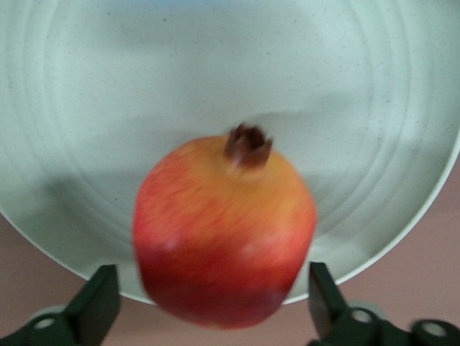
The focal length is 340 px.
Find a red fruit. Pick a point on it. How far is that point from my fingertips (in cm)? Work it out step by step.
Where the fingertips would meet: at (214, 274), depth: about 16.4 cm
Red fruit: at (225, 232), depth: about 12.2 cm
Forward = object depth - fingertip depth = 12.2 - 16.4 = -4.2 cm
Right of the fingertips: about 0.7 cm
Down from the fingertips: about -3.0 cm
Straight-line distance = sqrt(forward^2 + right^2 + down^2) = sqrt((-4.2)^2 + 0.7^2 + (-3.0)^2) = 5.2 cm
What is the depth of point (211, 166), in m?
0.136
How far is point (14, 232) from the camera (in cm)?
20.7
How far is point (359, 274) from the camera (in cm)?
21.2
